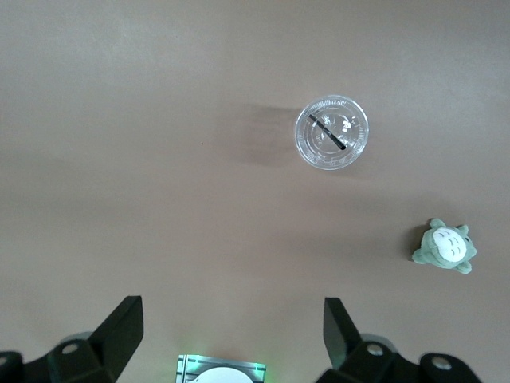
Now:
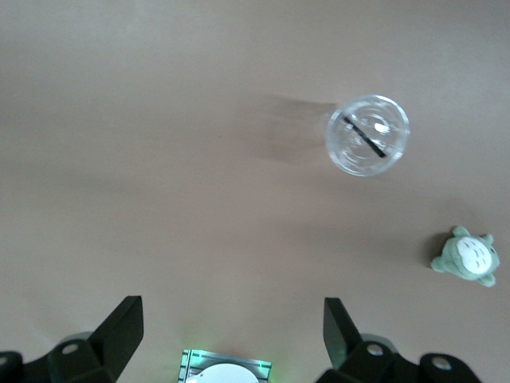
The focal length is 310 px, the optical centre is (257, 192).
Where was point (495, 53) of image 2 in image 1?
[449, 56]
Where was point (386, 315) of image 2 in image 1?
[375, 311]
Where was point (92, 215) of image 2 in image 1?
[86, 224]
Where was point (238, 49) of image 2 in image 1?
[215, 64]
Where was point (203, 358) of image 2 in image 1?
[199, 363]
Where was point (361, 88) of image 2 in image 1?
[330, 93]
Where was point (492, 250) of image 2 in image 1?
[466, 239]
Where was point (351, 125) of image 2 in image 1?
[315, 123]
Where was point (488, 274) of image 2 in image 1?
[464, 261]
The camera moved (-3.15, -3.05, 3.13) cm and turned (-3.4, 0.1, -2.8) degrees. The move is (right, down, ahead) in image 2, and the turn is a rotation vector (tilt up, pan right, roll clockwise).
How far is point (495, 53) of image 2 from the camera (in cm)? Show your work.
Match in image 1: (449, 56)
Lens distortion: small
Without the rotation = (449, 56) rotated by (3.4, -0.1, 2.8) degrees = (461, 44)
Shift in x = 461 - 495 = -34 px
Pixels from centre = 461 - 257 = 204 px
Depth = (focal length · move right - pixels from centre · move ahead) / shift = (310 · (-3.15) - 204 · 3.13) / (-34) = (-976.5 - 638.52) / (-34) = -1615.02 / (-34) = 47.5 cm
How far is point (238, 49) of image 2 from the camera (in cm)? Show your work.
Match in image 1: (215, 64)
Lens distortion: small
Without the rotation = (215, 64) rotated by (3.4, -0.1, 2.8) degrees = (220, 40)
Shift in x = 220 - 238 = -18 px
Pixels from centre = 220 - 257 = -37 px
Depth = (focal length · move right - pixels from centre · move ahead) / shift = (310 · (-3.15) - (-37) · 3.13) / (-18) = (-976.5 - (-115.81)) / (-18) = -860.69 / (-18) = 47.8 cm
